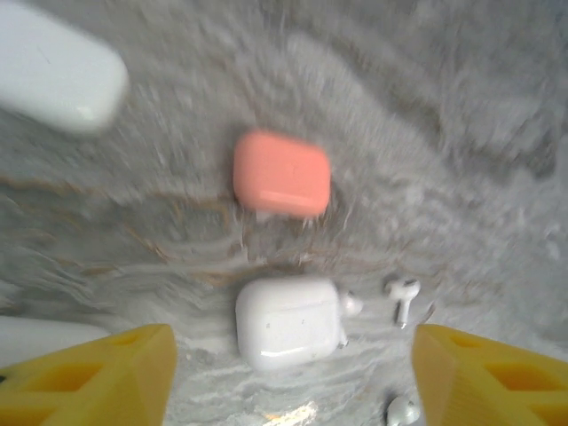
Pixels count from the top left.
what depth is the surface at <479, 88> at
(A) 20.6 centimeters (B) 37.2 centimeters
B
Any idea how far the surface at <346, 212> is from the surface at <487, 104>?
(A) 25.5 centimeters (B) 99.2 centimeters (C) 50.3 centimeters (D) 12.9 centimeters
A
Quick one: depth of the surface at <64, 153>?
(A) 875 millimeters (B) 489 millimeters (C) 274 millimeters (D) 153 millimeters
D
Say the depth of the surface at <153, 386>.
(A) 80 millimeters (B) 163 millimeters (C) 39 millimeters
A
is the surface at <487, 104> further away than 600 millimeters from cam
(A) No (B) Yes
A
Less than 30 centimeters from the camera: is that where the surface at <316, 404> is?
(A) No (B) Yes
B
